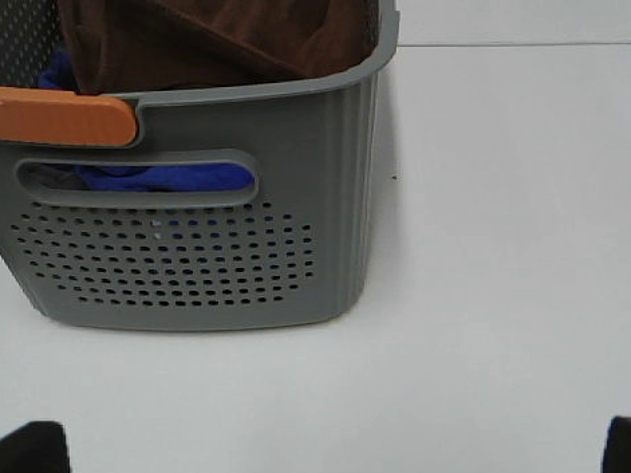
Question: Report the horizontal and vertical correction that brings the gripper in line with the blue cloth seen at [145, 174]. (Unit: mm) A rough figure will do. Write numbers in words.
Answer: one hundred one millimetres left, four millimetres up

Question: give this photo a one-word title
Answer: laundry

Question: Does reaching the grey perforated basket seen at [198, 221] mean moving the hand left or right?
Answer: left

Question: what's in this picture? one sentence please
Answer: a grey basket with small holes and an orange handle sits on a white surface, holding brown and blue cloth.

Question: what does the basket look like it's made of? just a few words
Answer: hard molded plastic

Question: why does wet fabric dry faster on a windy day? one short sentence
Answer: wind carries away the moist air near the fabric, so water evaporates faster.

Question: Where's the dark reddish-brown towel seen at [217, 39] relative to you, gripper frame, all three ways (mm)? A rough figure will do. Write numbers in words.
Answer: seventy-six millimetres left, seventy-three millimetres up, three hundred eighty-six millimetres forward

